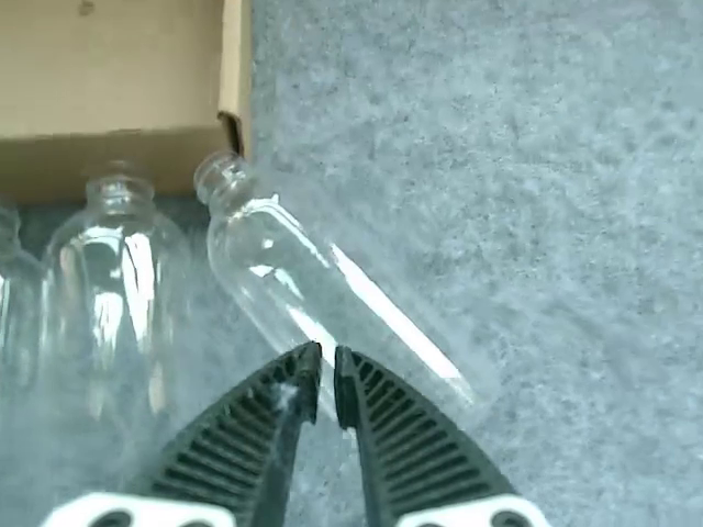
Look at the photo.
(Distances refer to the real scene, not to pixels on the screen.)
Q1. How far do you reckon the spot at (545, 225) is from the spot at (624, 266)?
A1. 31 mm

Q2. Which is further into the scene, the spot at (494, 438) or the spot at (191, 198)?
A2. the spot at (191, 198)

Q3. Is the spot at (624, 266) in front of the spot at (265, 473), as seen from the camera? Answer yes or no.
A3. no

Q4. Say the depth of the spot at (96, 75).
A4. 197 mm

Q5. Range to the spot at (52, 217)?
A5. 175 mm

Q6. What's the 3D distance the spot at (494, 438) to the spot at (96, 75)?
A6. 201 mm

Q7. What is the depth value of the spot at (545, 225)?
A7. 183 mm

